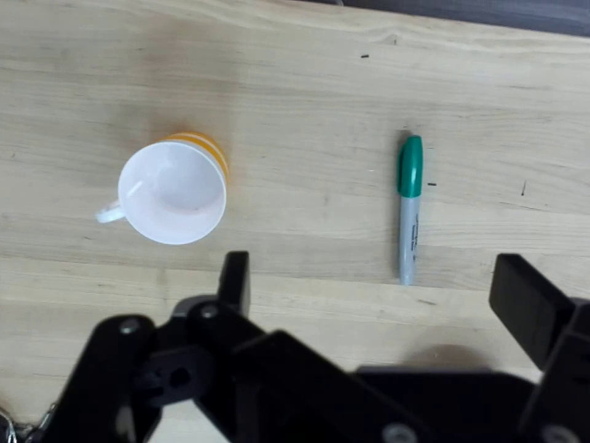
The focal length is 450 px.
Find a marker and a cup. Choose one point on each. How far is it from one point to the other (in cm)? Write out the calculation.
Marker: pixel (409, 160), depth ≈ 37.9 cm
Cup: pixel (174, 173), depth ≈ 37.4 cm
Difference across the image ≈ 19.6 cm
Depth difference = 37.9 - 37.4 = 0.5 cm
Distance = √(difference across the image² + depth difference²) = √(19.6² + 0.5²) = 19.6 cm
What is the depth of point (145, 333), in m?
0.104
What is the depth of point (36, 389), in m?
0.448
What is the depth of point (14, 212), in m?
0.390
